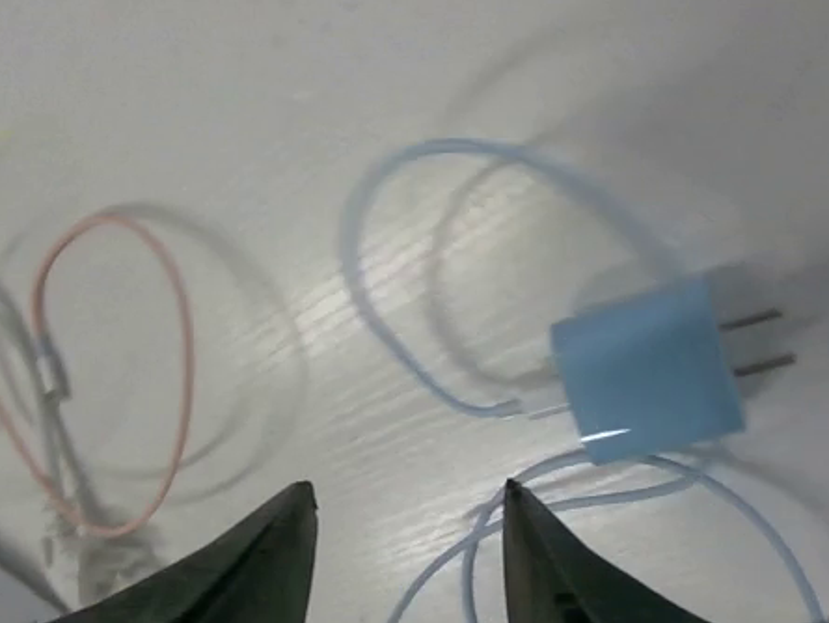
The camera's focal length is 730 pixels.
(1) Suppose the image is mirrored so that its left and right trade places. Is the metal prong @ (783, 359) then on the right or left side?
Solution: left
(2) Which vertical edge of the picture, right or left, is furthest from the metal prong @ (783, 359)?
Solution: left
